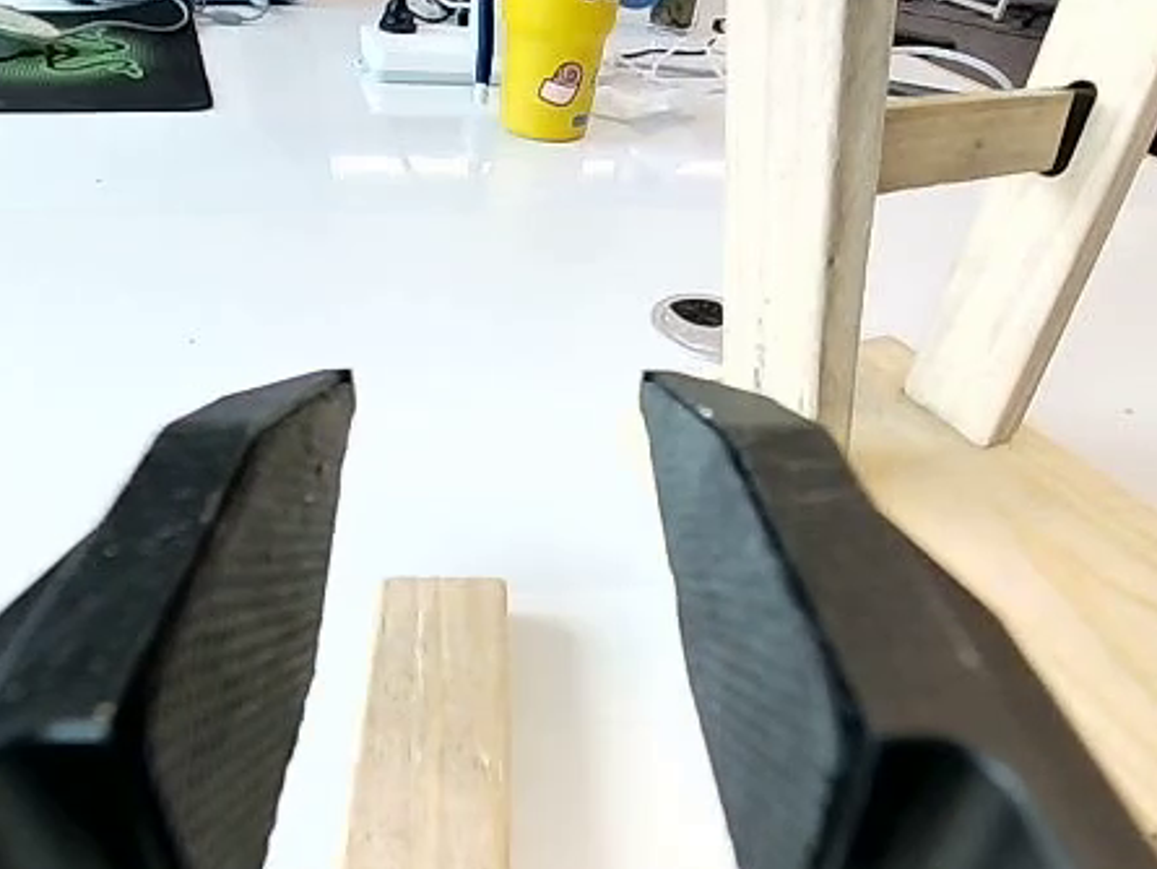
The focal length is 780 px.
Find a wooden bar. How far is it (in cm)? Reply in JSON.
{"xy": [432, 779], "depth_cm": 17.1}
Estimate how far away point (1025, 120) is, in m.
0.230
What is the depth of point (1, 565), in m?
0.226
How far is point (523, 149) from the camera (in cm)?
55.0
